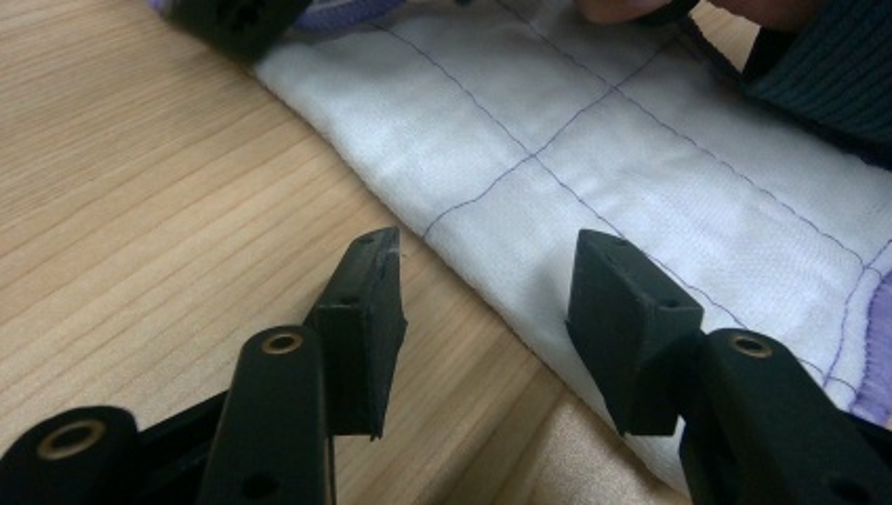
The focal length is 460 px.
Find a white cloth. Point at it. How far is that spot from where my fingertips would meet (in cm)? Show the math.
Where the fingertips would meet: pixel (485, 283), depth ~ 11.4 cm
White cloth: pixel (630, 177), depth ~ 13.5 cm
Forward = object depth - fingertip depth = 13.5 - 11.4 = 2.1 cm
Right of the fingertips ~ 4.5 cm
Down from the fingertips ~ -3.0 cm
Straight-line distance = sqrt(forward**2 + right**2 + down**2) = sqrt(2.1**2 + 4.5**2 + (-3.0)**2) = 5.8 cm
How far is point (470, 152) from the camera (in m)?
0.13
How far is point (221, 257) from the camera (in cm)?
11.2
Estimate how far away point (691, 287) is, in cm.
11.8
